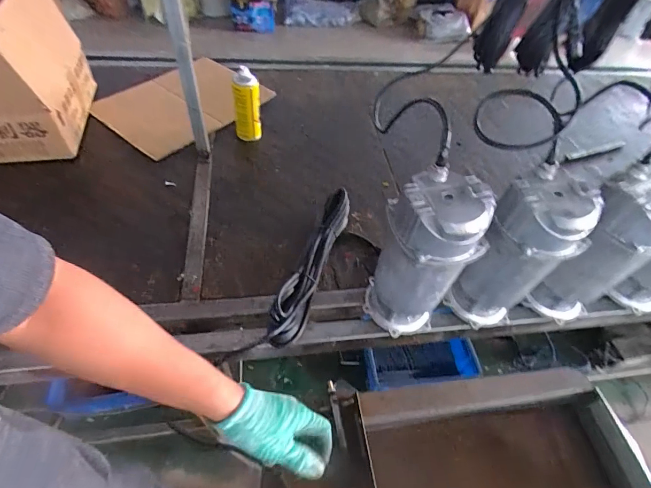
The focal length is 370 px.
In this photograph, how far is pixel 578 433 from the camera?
65.9cm

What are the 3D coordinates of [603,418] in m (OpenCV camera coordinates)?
(0.480, 0.303, 0.643)

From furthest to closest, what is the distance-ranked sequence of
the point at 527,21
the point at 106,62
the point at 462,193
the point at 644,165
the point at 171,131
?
the point at 106,62 → the point at 171,131 → the point at 527,21 → the point at 644,165 → the point at 462,193

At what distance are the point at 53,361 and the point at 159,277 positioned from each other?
36.1 cm

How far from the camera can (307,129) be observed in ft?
3.594

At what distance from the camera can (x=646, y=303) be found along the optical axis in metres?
0.768

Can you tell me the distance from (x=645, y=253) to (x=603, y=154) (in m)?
0.745

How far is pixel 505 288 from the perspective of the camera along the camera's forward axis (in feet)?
2.100

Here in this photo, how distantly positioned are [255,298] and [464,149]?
2.585 feet

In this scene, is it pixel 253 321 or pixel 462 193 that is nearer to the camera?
pixel 462 193

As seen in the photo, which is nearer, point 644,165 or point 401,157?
point 644,165

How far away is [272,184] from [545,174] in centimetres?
61.0

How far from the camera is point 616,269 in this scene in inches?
24.13

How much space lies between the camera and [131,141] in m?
1.005

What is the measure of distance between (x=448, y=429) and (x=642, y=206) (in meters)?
0.518

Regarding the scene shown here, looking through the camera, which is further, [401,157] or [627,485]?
[401,157]

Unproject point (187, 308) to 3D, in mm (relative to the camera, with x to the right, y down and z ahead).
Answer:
(-256, 120, 691)

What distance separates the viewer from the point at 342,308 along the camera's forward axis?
72.5cm

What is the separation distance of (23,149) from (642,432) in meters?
2.199

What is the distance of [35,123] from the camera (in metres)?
0.833

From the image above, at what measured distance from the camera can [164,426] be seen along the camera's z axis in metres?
1.133

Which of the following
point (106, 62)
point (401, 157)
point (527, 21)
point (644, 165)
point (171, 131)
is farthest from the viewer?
point (106, 62)

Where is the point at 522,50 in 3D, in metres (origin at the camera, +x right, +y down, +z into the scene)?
(0.367, -0.360, 0.692)
